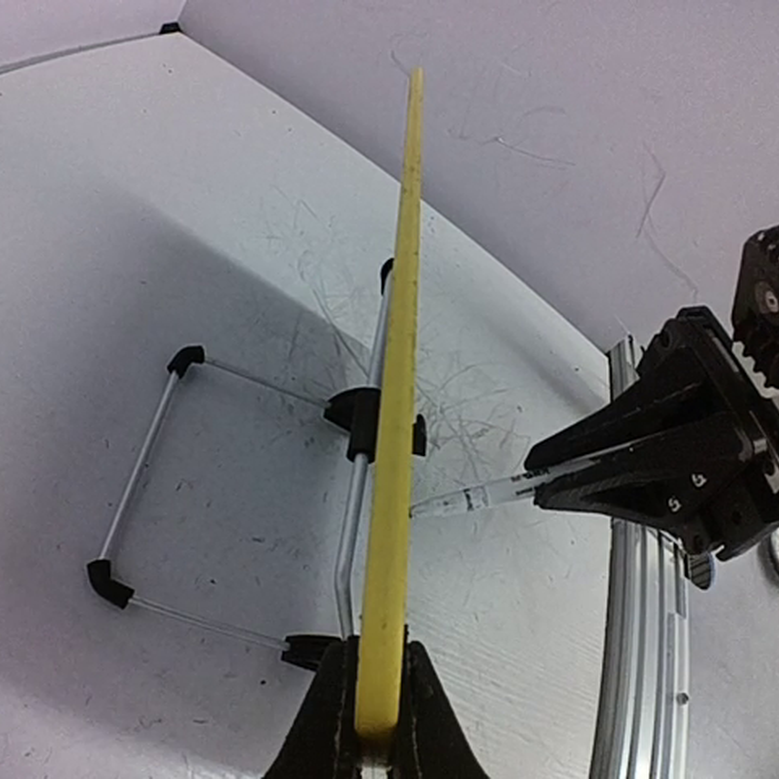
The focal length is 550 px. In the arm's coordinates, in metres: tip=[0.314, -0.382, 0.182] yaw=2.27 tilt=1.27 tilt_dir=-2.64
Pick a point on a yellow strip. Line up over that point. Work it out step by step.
Yellow strip: at (382, 645)
Where the gripper would land: (176, 730)
Error right in the image ≈ -0.014 m, after correcting for the viewing angle (in raw pixels, the point is right of the landing spot)
Error up in the image ≈ -0.005 m, after correcting for the viewing angle (in raw pixels, the point is above the landing spot)
Image right, in the arm's axes = (cos(yaw), sin(yaw)) = (cos(2.27), sin(2.27)) = (-0.644, 0.765)
Image up, in the arm's axes = (-sin(yaw), cos(yaw)) = (-0.765, -0.644)
Move = error right × image right + error up × image up = -0.014 × (-0.644, 0.765) + (-0.005) × (-0.765, -0.644) = (0.013, -0.007) m
New position = tip + move = (0.314, -0.382) + (0.013, -0.007) = (0.327, -0.389) m
Distance to move = √(0.013² + (-0.007)²) = 0.015 m
Lined up before moving (within 0.02 m)? 0.015 < 0.02, so yes
